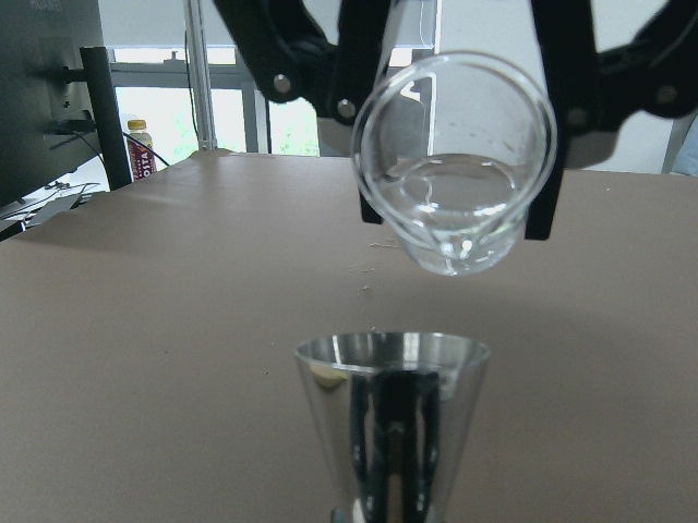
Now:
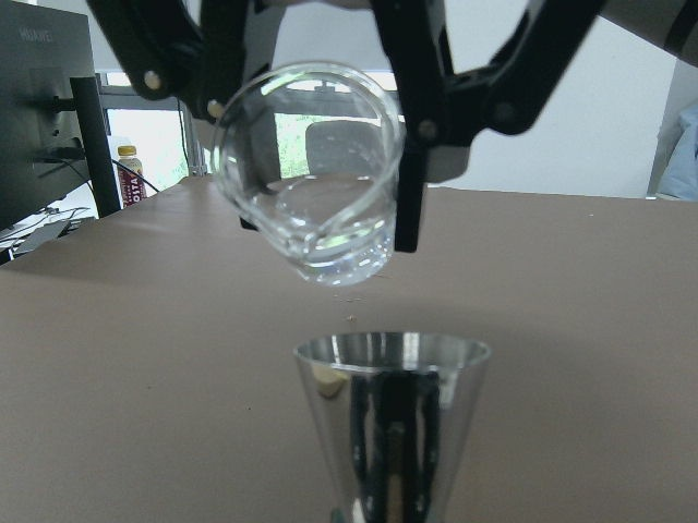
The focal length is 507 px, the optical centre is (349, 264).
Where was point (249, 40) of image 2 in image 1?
moved
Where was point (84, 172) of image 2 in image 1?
[95, 145]
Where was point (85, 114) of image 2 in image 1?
[96, 86]
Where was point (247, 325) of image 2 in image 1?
[261, 295]
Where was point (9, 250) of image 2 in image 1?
[21, 222]
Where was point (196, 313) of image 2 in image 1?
[210, 283]
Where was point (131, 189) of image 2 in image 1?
[141, 163]
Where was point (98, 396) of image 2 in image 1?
[115, 362]
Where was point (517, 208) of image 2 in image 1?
hidden
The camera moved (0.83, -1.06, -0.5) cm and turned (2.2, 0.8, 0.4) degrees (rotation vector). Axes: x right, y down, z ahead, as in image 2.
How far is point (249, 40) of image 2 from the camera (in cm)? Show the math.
Match in image 1: it moved, so can't triangulate
Depth ≈ 13.8 cm
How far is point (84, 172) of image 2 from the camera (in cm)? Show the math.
Match in image 1: (95, 145)
Lens distortion: small
Without the rotation = (95, 145) rotated by (-2.2, -0.8, -0.4) degrees = (87, 166)
Disparity in y = 166 - 172 = -6 px, too small to triangulate
Depth ≈ 97.9 cm
